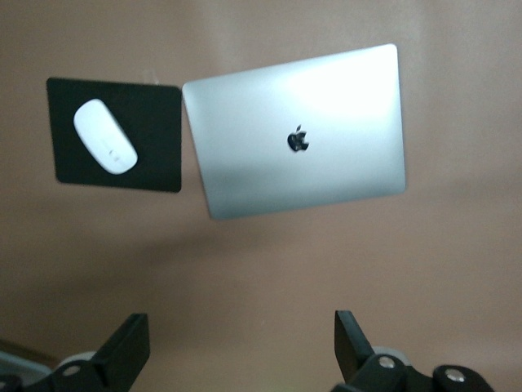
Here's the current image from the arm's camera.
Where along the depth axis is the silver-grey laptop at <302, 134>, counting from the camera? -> ~462 mm
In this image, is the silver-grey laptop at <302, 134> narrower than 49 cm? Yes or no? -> yes
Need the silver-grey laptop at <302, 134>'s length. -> ~302 mm
